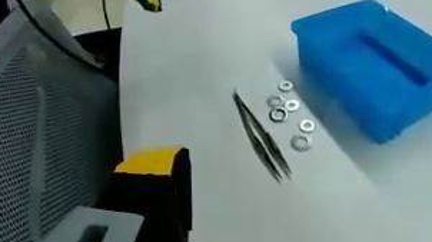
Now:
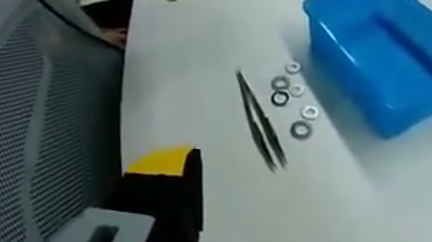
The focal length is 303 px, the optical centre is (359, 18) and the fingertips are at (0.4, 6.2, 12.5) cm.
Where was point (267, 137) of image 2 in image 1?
[270, 151]
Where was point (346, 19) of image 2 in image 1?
[333, 37]
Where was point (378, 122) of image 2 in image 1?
[372, 129]
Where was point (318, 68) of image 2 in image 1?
[310, 84]
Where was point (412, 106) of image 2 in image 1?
[402, 113]
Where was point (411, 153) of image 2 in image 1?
[405, 157]
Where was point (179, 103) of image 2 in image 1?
[179, 125]
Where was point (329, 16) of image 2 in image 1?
[317, 35]
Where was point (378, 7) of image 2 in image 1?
[361, 25]
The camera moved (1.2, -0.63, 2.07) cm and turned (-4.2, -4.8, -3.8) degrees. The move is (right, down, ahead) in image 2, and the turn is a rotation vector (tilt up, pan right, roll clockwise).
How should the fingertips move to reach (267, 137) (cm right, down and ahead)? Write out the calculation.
Match in image 1: (270, 151)
Lens distortion: too large to triangulate
Depth ≈ 23.5 cm
Right of the camera ≈ -7.8 cm
Down from the camera ≈ 10.1 cm
From the fingertips = (right, down, depth) - fingertips = (-7.8, 10.1, 23.5) - (0.4, 6.2, 12.5) = (-8.2, 3.9, 11.0) cm
Between the fingers? no
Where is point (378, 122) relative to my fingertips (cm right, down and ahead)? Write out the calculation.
Match in image 1: (372, 129)
Lens distortion: too large to triangulate
Depth ≈ 24.2 cm
Right of the camera ≈ 1.6 cm
Down from the camera ≈ 8.7 cm
From the fingertips = (right, down, depth) - fingertips = (1.6, 8.7, 24.2) - (0.4, 6.2, 12.5) = (1.2, 2.5, 11.7) cm
Between the fingers? no
